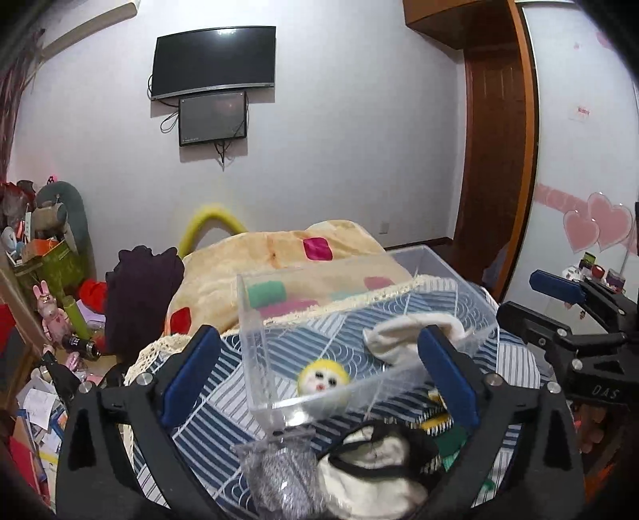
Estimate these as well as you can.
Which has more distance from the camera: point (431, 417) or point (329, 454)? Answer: point (431, 417)
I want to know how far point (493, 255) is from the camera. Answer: 69.5 in
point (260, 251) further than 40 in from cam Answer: no
